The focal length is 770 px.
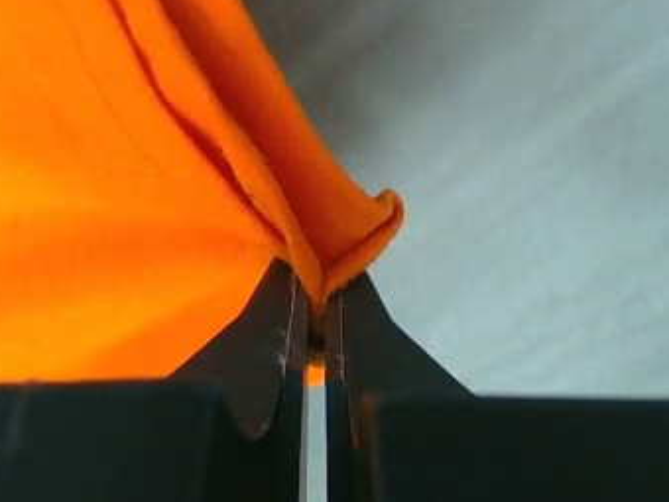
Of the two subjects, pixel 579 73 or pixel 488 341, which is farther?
pixel 488 341

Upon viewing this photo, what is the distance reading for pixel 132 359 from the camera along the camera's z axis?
8.99 inches

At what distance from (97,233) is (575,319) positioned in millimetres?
133

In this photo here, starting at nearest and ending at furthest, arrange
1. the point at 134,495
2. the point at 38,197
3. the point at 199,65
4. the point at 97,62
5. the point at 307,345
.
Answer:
the point at 134,495 → the point at 307,345 → the point at 199,65 → the point at 97,62 → the point at 38,197

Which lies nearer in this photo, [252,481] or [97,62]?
[252,481]

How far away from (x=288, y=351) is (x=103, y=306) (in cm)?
14.2

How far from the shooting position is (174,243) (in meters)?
0.204

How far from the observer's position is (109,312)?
22.5 cm

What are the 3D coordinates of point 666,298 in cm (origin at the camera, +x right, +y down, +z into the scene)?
(8.6, 1.2, 20.1)

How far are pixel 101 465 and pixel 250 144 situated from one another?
0.129 metres

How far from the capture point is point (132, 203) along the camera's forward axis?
0.668 feet

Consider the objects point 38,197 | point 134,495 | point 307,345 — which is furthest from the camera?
point 38,197

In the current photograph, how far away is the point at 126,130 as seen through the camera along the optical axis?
0.194m

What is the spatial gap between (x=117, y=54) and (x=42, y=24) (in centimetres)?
2.3

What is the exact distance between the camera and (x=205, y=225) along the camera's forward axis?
0.198 metres

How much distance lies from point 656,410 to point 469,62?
0.150 m

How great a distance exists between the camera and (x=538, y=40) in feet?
0.553

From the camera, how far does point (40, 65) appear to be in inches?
7.60

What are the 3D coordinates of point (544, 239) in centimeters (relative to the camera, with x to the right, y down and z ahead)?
(5.4, -0.3, 19.9)

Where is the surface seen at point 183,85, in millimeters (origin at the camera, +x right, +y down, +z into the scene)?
(-34, -37, 170)

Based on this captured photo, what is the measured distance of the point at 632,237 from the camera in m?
0.193

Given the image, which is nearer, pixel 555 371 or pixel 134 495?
pixel 134 495
